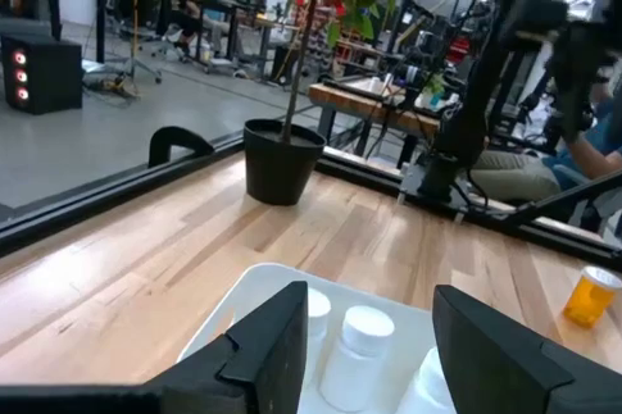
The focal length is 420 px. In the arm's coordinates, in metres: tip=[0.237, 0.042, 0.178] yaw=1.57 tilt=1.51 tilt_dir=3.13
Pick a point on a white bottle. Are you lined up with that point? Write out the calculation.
White bottle: at (354, 365)
Going straight down, the gripper lands: below the image
Error right in the image ~ 0.034 m
Error up in the image ~ 0.140 m
Image right, in the arm's axes = (cos(yaw), sin(yaw)) = (cos(1.57), sin(1.57)) = (0.001, 1.000)
Image up, in the arm's axes = (-sin(yaw), cos(yaw)) = (-1.000, 0.001)
Move = error right * image right + error up * image up = 0.034 * (0.001, 1.000) + 0.140 * (-1.000, 0.001) = (-0.140, 0.034) m
Target = tip + move = (0.237, 0.042) + (-0.140, 0.034) = (0.097, 0.076) m
Length of the move = sqrt((-0.140)**2 + 0.034**2) = 0.144 m
Lined up (within 0.02 m)? 0.144 >= 0.02, so no
